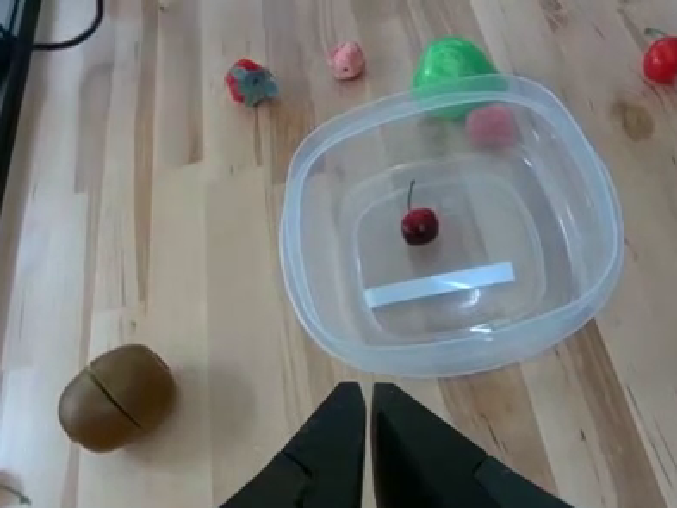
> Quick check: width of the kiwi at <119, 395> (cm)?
6.3 cm.
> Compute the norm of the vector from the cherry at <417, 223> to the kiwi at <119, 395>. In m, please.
0.197 m.
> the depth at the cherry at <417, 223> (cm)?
33.7 cm.
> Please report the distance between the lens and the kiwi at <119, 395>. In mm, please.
299 mm.
